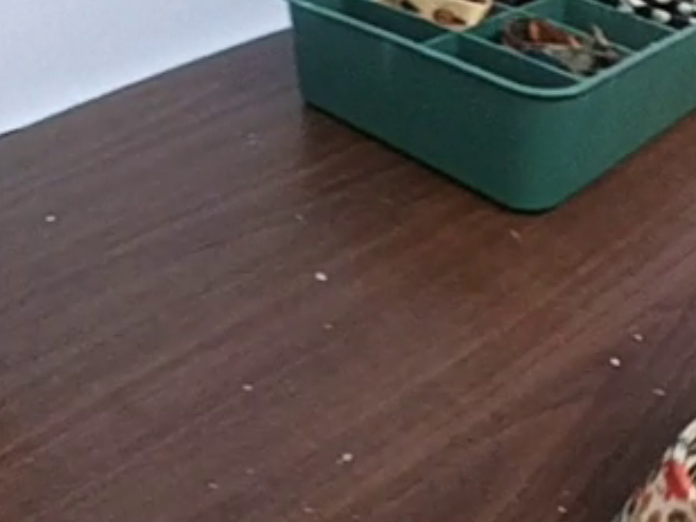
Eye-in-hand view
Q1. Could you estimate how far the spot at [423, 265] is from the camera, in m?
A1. 0.39 m.

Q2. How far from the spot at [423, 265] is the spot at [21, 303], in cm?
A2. 21 cm.

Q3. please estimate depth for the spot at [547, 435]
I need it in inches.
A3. 12 in.

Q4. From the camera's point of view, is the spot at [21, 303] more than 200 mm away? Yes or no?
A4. Yes.

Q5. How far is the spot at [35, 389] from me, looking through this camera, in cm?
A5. 33 cm.

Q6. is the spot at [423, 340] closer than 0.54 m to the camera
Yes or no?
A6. Yes.

